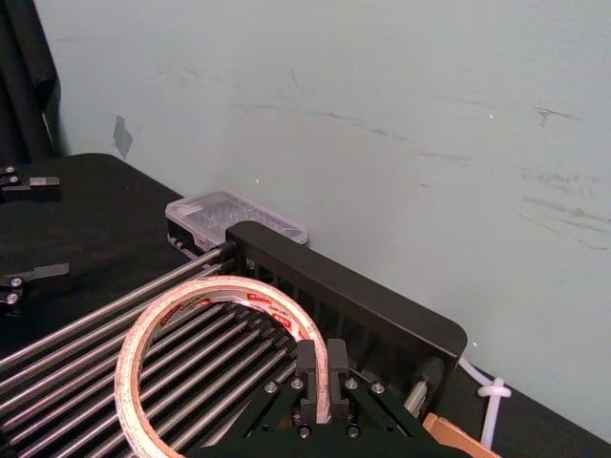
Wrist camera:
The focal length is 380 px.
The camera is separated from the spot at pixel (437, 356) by 23.8cm.
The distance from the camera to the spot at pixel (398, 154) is 32.4cm.
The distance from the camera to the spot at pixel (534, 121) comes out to 25.0cm.
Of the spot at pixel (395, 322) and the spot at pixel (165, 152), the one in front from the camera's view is the spot at pixel (395, 322).
